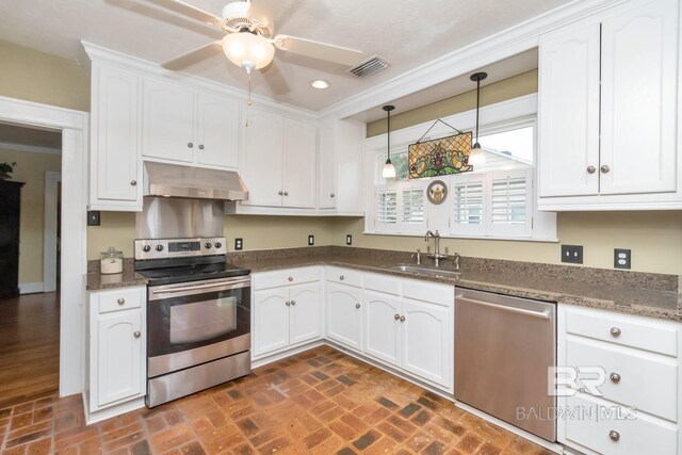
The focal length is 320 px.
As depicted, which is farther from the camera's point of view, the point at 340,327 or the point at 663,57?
the point at 340,327

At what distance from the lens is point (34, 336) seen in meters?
3.50

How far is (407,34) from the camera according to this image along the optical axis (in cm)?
208

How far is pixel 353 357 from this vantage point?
301 cm

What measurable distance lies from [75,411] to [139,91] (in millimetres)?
2322

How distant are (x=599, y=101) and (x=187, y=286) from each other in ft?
9.35

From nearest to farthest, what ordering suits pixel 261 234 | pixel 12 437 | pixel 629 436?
pixel 629 436, pixel 12 437, pixel 261 234

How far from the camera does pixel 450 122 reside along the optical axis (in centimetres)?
285

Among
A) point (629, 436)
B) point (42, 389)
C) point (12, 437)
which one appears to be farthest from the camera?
point (42, 389)

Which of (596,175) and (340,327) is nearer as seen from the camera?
(596,175)

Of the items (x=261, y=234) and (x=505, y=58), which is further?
(x=261, y=234)

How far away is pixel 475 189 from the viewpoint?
8.89 feet

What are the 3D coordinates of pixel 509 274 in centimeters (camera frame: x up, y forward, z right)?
(-36, 241, 128)

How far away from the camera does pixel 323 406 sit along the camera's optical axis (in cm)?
222

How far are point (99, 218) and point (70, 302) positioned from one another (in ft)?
2.14

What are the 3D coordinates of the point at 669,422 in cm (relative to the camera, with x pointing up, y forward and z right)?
(-88, 144, 149)

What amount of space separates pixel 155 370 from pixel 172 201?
1.37 m

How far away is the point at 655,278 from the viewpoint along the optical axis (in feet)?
6.11

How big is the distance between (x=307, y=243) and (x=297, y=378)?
5.38 feet

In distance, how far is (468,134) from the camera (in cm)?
274

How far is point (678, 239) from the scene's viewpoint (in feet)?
5.92

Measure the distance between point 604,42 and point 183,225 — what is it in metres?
3.24

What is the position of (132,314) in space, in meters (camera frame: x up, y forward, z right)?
(-0.59, 2.16, -1.41)
